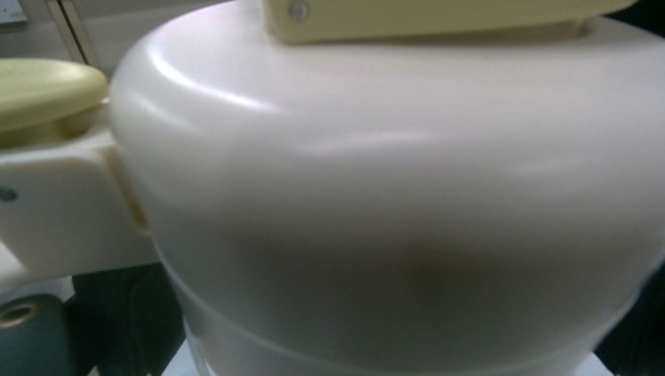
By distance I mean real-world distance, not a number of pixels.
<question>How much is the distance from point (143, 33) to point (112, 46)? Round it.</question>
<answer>11 centimetres</answer>
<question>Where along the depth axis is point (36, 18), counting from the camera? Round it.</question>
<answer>96 centimetres</answer>
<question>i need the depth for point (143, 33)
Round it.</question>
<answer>116 centimetres</answer>
